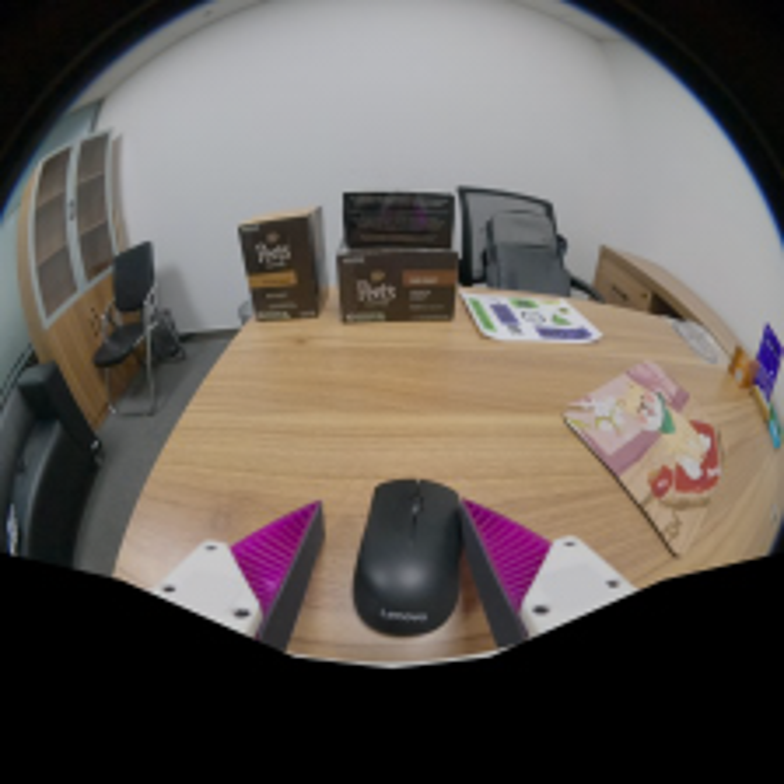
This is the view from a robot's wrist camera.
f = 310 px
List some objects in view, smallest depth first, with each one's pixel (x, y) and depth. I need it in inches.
- black computer mouse: [411, 544]; 5.8 in
- black coffee box: [369, 218]; 12.4 in
- black coffee box: [281, 253]; 13.3 in
- black coffee box: [376, 285]; 14.0 in
- white printed paper: [547, 320]; 16.0 in
- black mesh office chair: [509, 239]; 36.6 in
- black backpack: [166, 341]; 61.7 in

